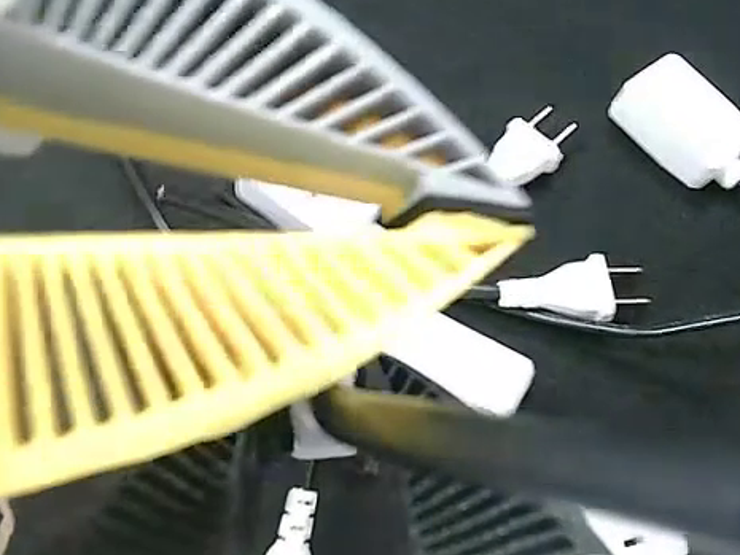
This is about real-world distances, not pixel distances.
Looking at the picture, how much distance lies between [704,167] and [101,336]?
263 mm

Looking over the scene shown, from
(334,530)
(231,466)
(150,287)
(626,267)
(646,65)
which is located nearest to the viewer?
(150,287)

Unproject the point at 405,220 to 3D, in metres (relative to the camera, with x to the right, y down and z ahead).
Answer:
(0.004, -0.007, 0.092)

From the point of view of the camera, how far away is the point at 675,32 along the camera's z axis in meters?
0.31

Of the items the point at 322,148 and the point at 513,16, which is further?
the point at 513,16

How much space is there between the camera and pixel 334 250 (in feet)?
0.26

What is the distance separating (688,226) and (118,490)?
0.789 ft

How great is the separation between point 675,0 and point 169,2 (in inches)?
12.12

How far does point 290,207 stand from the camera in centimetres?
25.0

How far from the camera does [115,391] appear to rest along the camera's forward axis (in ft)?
0.21

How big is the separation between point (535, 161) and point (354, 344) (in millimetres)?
216

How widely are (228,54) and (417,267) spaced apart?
31 millimetres

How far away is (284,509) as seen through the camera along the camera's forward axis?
0.23 meters

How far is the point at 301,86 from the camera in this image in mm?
82

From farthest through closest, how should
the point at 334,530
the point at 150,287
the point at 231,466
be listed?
the point at 334,530, the point at 231,466, the point at 150,287

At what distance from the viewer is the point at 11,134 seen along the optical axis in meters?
0.08

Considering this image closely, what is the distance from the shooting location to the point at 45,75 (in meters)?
0.07

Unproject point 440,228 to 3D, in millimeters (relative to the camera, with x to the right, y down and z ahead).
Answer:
(8, -6, 87)

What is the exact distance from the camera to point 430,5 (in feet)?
1.04

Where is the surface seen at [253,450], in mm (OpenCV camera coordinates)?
(-17, 25, 104)

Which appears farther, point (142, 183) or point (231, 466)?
point (142, 183)

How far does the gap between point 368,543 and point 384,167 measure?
16.6 cm

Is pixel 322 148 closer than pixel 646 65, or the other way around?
pixel 322 148
